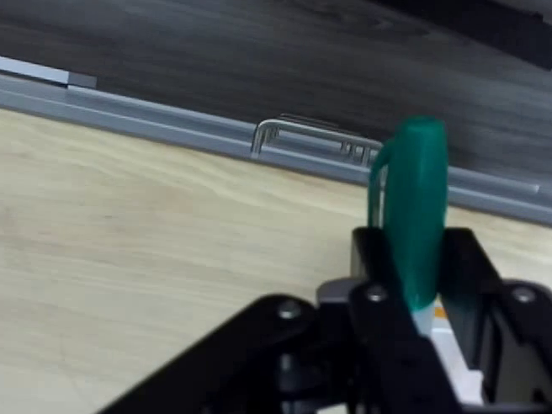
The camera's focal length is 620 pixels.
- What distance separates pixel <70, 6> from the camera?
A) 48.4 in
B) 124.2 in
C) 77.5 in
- A
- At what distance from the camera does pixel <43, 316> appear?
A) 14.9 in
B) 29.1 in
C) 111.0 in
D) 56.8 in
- A
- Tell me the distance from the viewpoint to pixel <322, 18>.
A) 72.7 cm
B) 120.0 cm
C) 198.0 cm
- B
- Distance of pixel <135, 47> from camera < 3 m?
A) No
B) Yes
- B
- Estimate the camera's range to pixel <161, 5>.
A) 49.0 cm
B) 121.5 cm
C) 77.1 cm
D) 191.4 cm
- B
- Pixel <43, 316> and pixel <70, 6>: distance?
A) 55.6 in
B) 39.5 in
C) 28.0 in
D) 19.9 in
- B
